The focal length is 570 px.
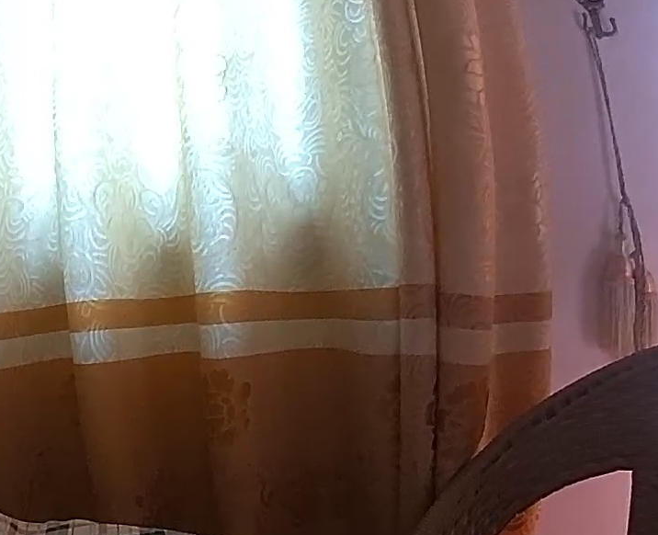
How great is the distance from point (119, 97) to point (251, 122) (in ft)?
0.502

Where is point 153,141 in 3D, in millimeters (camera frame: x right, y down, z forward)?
(-190, -150, 610)

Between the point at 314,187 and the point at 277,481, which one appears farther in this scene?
the point at 314,187

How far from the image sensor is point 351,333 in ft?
1.933

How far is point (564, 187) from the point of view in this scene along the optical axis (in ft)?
2.276

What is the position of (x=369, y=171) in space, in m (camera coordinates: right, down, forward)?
(0.042, -0.097, 0.561)

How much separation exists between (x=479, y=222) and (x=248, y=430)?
0.307m

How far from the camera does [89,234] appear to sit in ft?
1.842

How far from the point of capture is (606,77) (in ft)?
2.301

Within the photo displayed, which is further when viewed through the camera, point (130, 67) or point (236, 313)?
point (130, 67)

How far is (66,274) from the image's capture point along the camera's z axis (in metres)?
0.553

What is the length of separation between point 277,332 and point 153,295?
0.146 metres

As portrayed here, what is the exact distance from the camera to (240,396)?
1.785ft

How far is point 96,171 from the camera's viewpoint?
22.66 inches

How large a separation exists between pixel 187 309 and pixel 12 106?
33.3cm

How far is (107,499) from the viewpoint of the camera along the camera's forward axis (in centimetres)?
53.9

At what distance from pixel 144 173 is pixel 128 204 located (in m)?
0.042

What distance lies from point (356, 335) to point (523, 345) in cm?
19.3

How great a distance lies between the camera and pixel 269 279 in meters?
0.602

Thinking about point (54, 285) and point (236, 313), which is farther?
point (54, 285)

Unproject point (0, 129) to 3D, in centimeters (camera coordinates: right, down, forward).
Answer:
(-37.5, -18.7, 58.1)
